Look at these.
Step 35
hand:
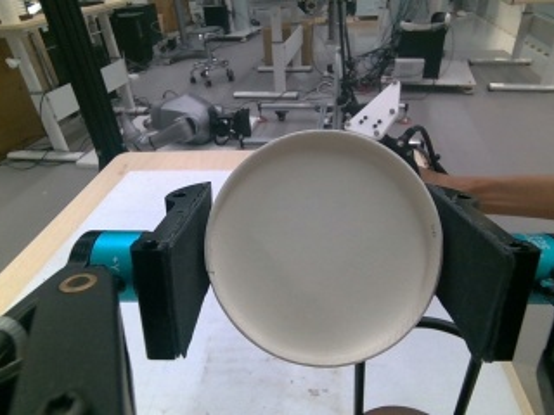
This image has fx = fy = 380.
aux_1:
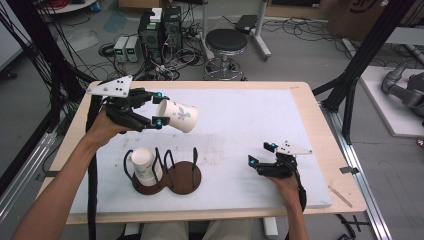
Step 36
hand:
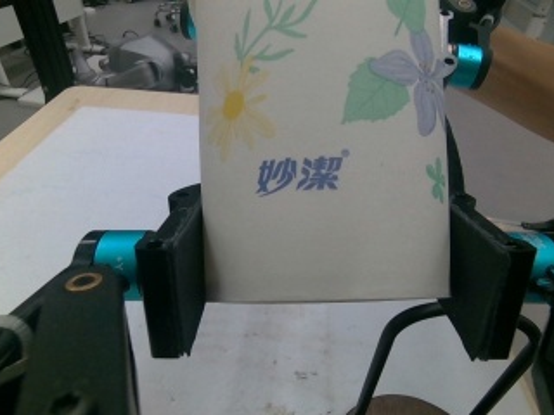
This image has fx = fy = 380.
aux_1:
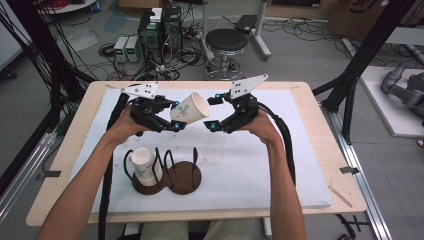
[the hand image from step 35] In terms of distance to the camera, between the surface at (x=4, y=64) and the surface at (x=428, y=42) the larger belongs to the surface at (x=428, y=42).
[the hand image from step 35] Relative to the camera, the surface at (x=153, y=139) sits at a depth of 7 ft.
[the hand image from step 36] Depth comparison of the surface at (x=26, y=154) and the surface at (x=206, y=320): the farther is the surface at (x=26, y=154).
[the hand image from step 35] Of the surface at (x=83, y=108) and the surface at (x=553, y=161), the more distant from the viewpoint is the surface at (x=553, y=161).
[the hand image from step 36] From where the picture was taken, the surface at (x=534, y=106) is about 1 ft away.
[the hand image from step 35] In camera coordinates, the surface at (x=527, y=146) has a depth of 7 ft.
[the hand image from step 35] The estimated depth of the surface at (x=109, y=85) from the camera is 8 ft.
